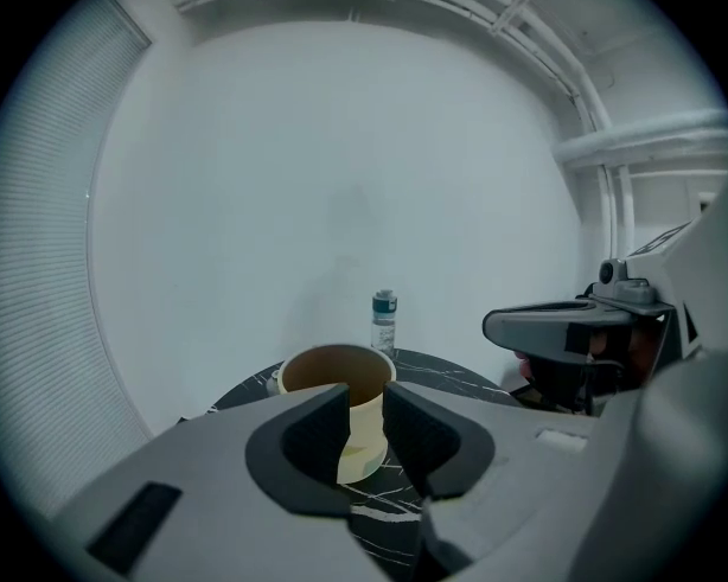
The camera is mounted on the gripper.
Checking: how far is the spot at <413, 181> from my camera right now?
27.9 in
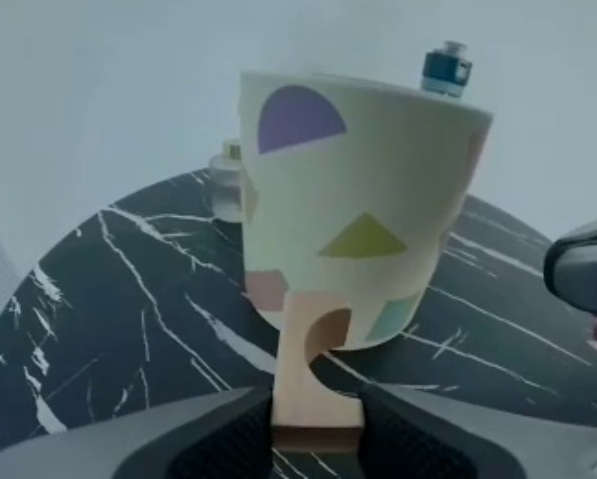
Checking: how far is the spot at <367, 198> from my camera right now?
5.4 in
